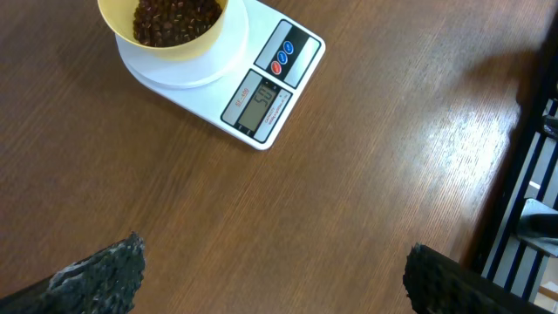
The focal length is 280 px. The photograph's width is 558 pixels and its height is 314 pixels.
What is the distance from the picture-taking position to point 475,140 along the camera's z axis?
1.110ft

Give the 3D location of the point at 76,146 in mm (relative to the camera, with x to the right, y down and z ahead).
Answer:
(-226, -13, 312)

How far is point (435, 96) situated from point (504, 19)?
0.501 feet

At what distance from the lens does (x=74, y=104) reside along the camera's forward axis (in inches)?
12.63

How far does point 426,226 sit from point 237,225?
0.694 ft

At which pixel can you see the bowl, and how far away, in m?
(166, 51), 0.255 m

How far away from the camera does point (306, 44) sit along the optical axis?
32.9 centimetres

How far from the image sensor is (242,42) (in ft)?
1.021

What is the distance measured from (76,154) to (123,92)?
8.6cm

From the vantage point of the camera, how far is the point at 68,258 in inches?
11.47

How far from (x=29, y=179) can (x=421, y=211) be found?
0.435 metres

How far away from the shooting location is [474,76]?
1.160ft

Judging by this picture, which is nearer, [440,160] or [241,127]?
[241,127]

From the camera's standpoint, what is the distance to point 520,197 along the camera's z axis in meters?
0.315

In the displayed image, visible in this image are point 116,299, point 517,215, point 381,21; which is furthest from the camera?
point 381,21

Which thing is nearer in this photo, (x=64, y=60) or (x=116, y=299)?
(x=116, y=299)

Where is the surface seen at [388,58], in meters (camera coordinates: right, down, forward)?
(0.136, -0.123, 0.352)

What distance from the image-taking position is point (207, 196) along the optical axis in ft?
1.017

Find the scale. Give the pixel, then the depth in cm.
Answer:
(261,105), 31.2 cm
